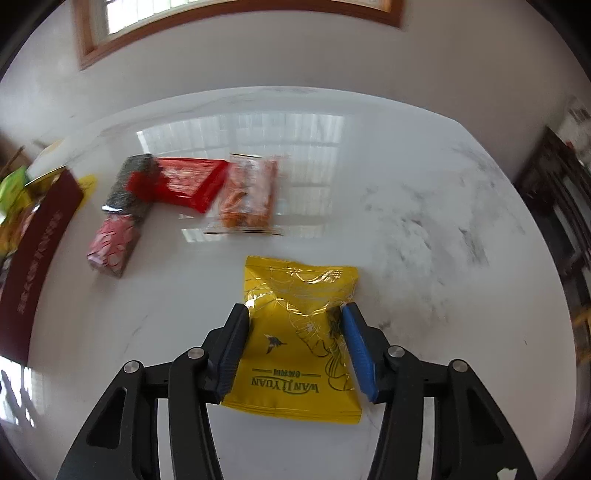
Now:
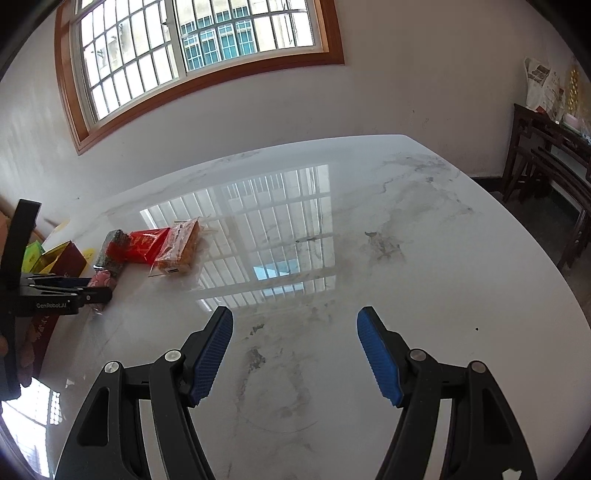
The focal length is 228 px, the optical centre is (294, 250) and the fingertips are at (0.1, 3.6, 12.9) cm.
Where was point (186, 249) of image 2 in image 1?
[268, 200]
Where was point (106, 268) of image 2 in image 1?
[128, 212]
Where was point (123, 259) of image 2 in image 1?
[151, 197]
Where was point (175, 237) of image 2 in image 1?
[249, 179]
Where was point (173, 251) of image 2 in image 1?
[251, 201]
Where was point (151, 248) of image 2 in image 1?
[200, 187]
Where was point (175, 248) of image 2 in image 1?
[255, 196]
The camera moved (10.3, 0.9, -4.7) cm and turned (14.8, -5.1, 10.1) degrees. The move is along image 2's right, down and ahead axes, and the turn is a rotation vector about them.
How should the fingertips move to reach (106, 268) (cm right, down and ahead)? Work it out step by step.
In image 1: (128, 212)
Lens distortion: too large to triangulate
Estimated depth ~ 20.3 cm
Right of the camera ~ -22.4 cm
Down from the camera ~ 2.2 cm
Offset = (right, down, depth) - fingertips = (-22.4, 2.2, 20.3) - (0.1, 3.6, 12.9) = (-22.5, -1.4, 7.4) cm
Between the fingers? no
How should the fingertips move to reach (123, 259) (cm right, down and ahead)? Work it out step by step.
In image 1: (151, 197)
Lens distortion: too large to triangulate
Estimated depth ~ 23.1 cm
Right of the camera ~ -21.7 cm
Down from the camera ~ 1.1 cm
Offset = (right, down, depth) - fingertips = (-21.7, 1.1, 23.1) - (0.1, 3.6, 12.9) = (-21.8, -2.5, 10.2) cm
Between the fingers? no
